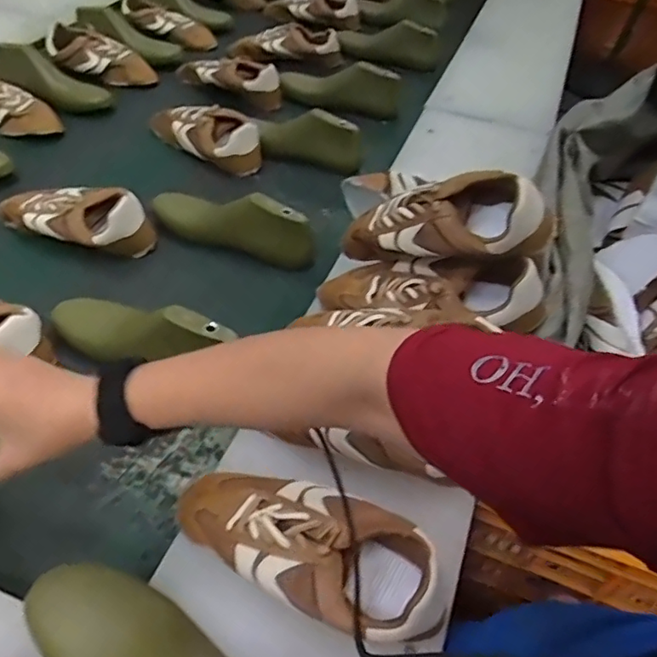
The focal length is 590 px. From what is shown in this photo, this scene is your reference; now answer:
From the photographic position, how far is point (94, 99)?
3.666ft

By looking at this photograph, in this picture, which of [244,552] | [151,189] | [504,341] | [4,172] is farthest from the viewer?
[151,189]

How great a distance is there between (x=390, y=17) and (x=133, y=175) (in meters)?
0.930

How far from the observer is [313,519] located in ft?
1.580

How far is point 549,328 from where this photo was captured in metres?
0.641

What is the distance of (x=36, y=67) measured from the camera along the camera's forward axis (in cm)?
108.2

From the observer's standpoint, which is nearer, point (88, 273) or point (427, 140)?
point (88, 273)

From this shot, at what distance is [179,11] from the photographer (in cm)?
136.4

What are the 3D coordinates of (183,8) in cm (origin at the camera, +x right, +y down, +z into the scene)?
(-34.0, -74.8, 137.1)

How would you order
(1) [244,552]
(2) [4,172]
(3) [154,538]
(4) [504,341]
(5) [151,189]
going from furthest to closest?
(5) [151,189] → (2) [4,172] → (3) [154,538] → (1) [244,552] → (4) [504,341]

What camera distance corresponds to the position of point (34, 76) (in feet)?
3.556

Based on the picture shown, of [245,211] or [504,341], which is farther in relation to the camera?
[245,211]

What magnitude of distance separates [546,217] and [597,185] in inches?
14.84

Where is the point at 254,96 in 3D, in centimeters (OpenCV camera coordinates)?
(-14.4, -45.0, 113.5)

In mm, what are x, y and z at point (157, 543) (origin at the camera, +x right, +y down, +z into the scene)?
(-168, 212, 578)

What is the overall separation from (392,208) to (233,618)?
0.427 metres

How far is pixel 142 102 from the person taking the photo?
46.69 inches

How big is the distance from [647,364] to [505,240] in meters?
0.354

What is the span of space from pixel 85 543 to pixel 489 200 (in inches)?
21.27

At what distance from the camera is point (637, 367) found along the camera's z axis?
239 mm

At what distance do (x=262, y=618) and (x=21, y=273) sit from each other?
1.989 ft

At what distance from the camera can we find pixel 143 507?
59.4 cm
